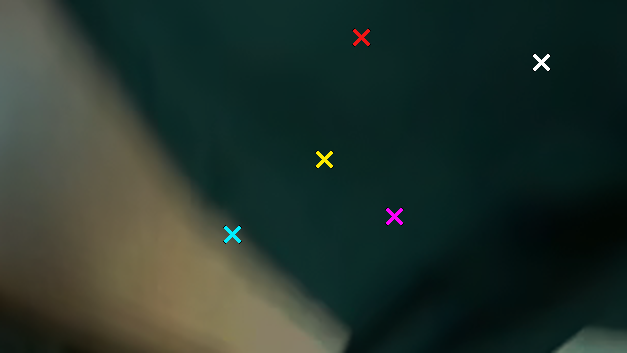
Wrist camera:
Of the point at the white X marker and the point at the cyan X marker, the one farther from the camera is the point at the cyan X marker.
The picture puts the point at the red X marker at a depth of 20.9 cm.
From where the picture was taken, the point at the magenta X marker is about 22.8 cm away.
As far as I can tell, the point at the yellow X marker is 23.4 cm from the camera.
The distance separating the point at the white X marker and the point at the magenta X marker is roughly 7.4 cm.
